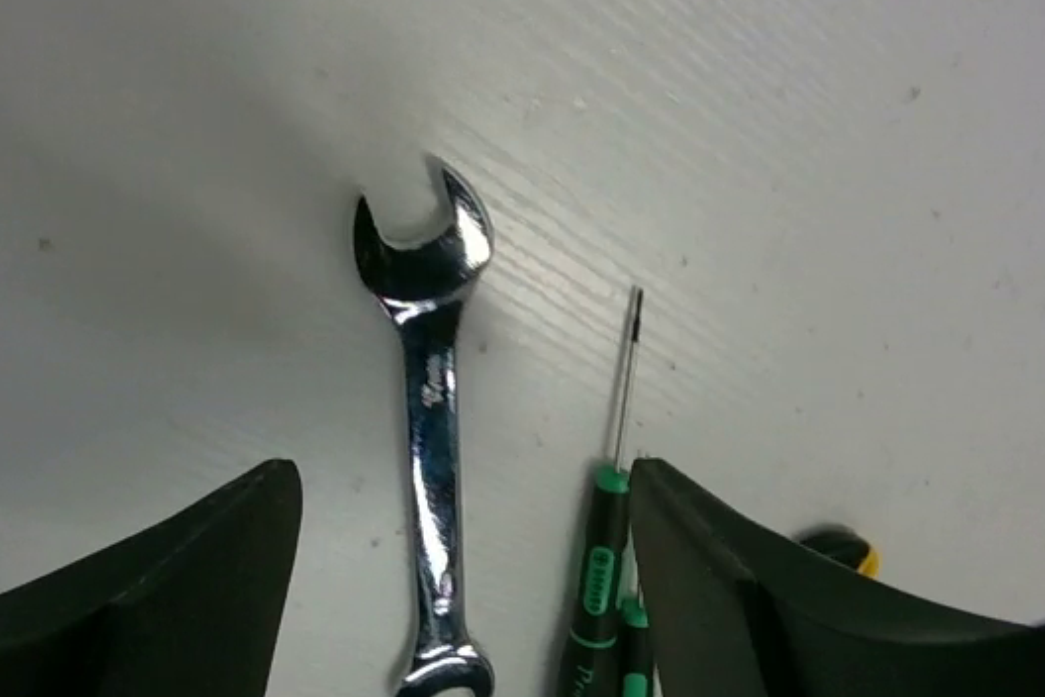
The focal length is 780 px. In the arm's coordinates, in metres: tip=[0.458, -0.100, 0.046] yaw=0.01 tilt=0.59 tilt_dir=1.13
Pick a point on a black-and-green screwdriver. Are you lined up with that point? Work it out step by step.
Black-and-green screwdriver: pixel (586, 674)
Where the gripper would land: (422, 402)
Offset right in the picture ≈ 0.043 m
Offset up in the picture ≈ -0.085 m
Picture right, in the arm's axes = (cos(yaw), sin(yaw)) = (cos(0.01), sin(0.01)) = (1.000, 0.010)
Picture up, in the arm's axes = (-sin(yaw), cos(yaw)) = (-0.010, 1.000)
Move = offset right · picture right + offset up · picture up = 0.043 · (1.000, 0.010) + (-0.085) · (-0.010, 1.000) = (0.044, -0.085) m
Goal = tip + move = (0.458, -0.100) + (0.044, -0.085) = (0.502, -0.185) m
Distance to move = √(0.044² + (-0.085)²) = 0.096 m
Lined up (within 0.02 m)? 0.096 ≥ 0.02, so no
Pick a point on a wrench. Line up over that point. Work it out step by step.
Wrench: pixel (422, 284)
Where the gripper would land: (422, 402)
Offset right in the picture ≈ 0.001 m
Offset up in the picture ≈ 0.028 m
Picture right, in the arm's axes = (cos(yaw), sin(yaw)) = (cos(0.01), sin(0.01)) = (1.000, 0.010)
Picture up, in the arm's axes = (-sin(yaw), cos(yaw)) = (-0.010, 1.000)
Move = offset right · picture right + offset up · picture up = 0.001 · (1.000, 0.010) + 0.028 · (-0.010, 1.000) = (0.001, 0.028) m
Goal = tip + move = (0.458, -0.100) + (0.001, 0.028) = (0.459, -0.072) m
Distance to move = √(0.001² + 0.028²) = 0.028 m
Lined up before the move (within 0.02 m)? 0.028 ≥ 0.02, so no
